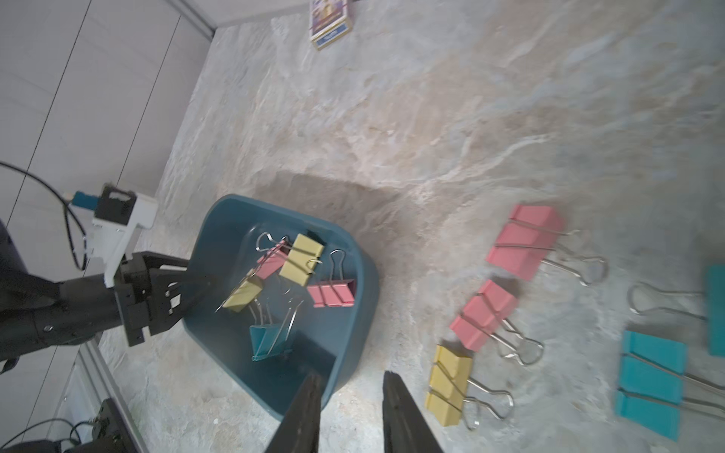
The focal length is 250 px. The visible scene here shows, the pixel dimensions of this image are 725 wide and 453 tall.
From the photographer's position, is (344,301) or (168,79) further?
(168,79)

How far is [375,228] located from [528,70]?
194mm

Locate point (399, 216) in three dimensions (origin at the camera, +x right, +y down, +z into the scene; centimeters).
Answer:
(5.0, -2.2, 26.6)

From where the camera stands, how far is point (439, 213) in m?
0.246

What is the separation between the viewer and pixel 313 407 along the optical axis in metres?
0.076

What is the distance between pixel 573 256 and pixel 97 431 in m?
0.755

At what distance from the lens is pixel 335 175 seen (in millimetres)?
318

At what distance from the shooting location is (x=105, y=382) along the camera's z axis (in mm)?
519

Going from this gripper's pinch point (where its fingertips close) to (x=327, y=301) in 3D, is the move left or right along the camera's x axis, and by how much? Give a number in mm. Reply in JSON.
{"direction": "left", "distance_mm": 27}

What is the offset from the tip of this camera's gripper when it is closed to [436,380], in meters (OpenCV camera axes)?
(0.071, 0.059, 0.118)

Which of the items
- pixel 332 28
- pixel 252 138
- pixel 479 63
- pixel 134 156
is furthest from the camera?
pixel 134 156

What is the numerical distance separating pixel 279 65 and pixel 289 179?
20.2 cm

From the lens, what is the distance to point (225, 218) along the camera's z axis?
13.18 inches

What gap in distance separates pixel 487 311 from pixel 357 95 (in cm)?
27.8

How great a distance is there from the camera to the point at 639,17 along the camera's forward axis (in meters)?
0.198

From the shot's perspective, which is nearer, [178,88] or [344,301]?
[344,301]

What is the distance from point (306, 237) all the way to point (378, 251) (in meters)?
0.086

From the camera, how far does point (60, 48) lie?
0.470 meters

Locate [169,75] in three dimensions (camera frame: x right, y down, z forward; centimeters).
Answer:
(-42.4, -35.9, 59.3)

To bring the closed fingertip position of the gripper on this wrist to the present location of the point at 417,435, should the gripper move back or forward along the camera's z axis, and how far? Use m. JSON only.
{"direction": "back", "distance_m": 0.031}

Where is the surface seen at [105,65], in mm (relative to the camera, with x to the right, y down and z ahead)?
(-499, -332, 516)

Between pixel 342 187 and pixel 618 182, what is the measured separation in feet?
0.794

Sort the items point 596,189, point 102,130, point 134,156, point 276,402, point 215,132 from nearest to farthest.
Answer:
point 596,189 < point 276,402 < point 215,132 < point 102,130 < point 134,156

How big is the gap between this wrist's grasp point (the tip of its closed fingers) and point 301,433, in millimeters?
33

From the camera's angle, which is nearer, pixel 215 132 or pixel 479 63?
pixel 479 63

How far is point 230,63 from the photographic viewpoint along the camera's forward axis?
1.666 ft

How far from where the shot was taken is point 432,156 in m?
0.260
